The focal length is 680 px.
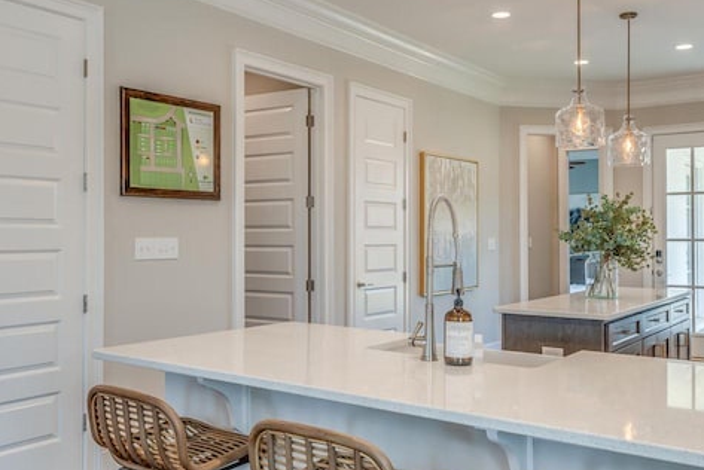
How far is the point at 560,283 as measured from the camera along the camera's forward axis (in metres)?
6.80

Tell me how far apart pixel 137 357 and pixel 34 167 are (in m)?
1.25

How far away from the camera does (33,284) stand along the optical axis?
2.98m

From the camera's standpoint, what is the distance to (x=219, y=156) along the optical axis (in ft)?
12.4

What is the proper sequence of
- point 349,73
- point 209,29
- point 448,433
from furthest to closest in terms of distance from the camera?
1. point 349,73
2. point 209,29
3. point 448,433

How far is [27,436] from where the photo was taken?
297cm

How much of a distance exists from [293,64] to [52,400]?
2.35 metres

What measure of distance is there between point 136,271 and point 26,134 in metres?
0.81

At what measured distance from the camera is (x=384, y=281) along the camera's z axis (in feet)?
16.4

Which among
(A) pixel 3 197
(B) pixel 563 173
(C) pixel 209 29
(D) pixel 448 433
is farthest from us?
(B) pixel 563 173

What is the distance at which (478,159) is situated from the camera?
616 cm

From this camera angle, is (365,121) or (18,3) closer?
(18,3)

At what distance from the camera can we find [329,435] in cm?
151

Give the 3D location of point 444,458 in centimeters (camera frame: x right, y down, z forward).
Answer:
(26, 62, 188)

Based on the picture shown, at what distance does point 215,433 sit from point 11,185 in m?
1.48

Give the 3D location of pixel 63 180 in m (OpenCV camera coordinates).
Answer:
(-1.28, -0.24, 3.06)

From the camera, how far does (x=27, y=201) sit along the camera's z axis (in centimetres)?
295

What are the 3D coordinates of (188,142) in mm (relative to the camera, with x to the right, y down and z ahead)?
(-856, -488, 3589)

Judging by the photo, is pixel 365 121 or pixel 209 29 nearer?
pixel 209 29

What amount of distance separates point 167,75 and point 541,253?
4.91 m

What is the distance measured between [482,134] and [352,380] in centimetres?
477

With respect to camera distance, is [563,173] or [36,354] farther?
[563,173]

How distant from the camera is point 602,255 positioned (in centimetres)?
406
